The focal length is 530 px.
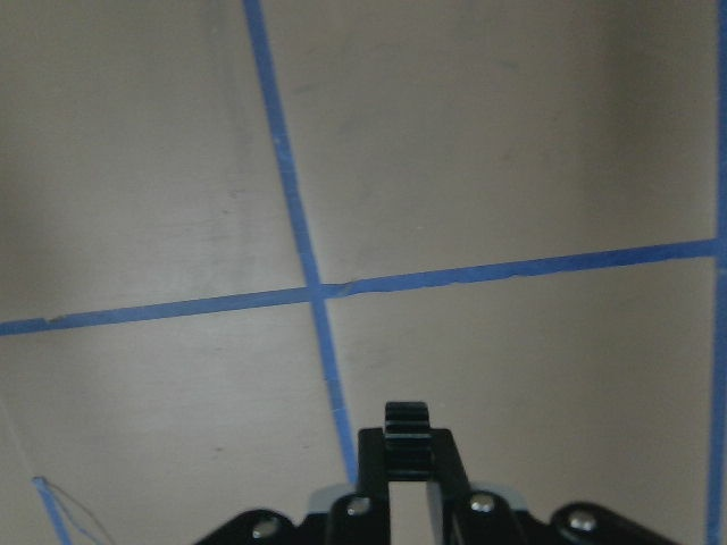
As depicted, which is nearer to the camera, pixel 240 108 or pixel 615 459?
pixel 240 108

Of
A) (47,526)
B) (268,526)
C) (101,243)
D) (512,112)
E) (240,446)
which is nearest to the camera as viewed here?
(268,526)

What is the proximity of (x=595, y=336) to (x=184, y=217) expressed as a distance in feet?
0.862

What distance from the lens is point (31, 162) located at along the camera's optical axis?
32.6 cm

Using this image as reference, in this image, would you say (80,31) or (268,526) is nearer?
(268,526)

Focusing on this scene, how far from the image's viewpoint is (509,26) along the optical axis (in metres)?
0.274

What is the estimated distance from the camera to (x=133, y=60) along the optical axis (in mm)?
300

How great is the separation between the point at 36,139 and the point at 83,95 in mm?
43

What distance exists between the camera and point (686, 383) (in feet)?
1.068

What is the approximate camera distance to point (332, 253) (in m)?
0.324

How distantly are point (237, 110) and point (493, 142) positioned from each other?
146 mm

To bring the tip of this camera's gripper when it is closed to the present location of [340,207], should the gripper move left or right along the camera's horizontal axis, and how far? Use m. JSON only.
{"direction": "left", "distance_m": 0.027}

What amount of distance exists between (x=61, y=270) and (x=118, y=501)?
0.613ft

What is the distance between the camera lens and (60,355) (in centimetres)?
36.9

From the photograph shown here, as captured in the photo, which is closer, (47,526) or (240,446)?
(240,446)

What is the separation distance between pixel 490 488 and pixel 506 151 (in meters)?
0.229

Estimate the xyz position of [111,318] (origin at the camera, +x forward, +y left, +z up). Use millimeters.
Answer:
(355, 171, -31)

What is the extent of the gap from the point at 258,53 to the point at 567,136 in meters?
0.176

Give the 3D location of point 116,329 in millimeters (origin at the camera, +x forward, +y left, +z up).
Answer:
(357, 169, -39)

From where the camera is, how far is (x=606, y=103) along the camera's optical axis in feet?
0.922

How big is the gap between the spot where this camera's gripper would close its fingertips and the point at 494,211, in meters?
0.183

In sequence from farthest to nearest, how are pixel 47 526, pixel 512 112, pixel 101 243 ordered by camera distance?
pixel 47 526 → pixel 101 243 → pixel 512 112

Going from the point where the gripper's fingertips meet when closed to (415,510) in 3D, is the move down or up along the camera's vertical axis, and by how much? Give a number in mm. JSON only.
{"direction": "down", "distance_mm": 113}

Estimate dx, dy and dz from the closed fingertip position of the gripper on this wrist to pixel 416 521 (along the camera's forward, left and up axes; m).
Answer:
(0.221, -0.025, -0.122)

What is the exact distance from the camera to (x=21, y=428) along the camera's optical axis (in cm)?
39.3

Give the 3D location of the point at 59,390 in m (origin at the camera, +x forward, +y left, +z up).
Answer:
(0.378, 0.220, -0.084)

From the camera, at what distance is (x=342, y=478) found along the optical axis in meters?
0.376
